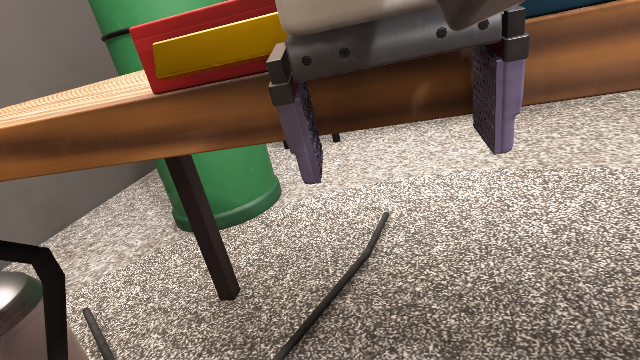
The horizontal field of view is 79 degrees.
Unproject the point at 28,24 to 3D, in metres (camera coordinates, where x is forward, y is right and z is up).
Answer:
(2.436, -1.819, 0.971)

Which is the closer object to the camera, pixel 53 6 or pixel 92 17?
pixel 53 6

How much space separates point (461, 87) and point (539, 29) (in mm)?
50

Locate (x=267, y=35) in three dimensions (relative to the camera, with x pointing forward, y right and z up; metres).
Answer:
(0.237, -0.032, 0.088)

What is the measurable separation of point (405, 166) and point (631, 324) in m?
1.355

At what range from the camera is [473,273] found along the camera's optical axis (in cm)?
129.1

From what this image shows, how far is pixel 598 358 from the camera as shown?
92.6 cm

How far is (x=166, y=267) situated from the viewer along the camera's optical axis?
1773 mm

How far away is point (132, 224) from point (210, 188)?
0.740 metres

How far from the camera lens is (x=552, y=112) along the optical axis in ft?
8.251

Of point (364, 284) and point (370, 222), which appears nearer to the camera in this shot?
point (364, 284)

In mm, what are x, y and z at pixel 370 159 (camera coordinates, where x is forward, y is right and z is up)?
(2458, 318, 129)

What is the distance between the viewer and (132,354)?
1293 mm

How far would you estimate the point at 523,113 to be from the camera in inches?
103.10

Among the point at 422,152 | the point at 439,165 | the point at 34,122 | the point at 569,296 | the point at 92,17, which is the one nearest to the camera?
the point at 34,122

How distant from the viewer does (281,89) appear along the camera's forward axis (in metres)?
0.193

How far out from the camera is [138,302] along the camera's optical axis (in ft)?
5.134

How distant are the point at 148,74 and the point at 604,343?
1165 mm

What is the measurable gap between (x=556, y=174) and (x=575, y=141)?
420mm

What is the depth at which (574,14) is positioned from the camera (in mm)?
213

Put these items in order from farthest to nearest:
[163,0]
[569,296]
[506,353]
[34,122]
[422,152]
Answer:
[422,152]
[163,0]
[569,296]
[506,353]
[34,122]

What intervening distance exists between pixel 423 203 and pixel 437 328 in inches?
30.06

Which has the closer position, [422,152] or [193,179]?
[193,179]
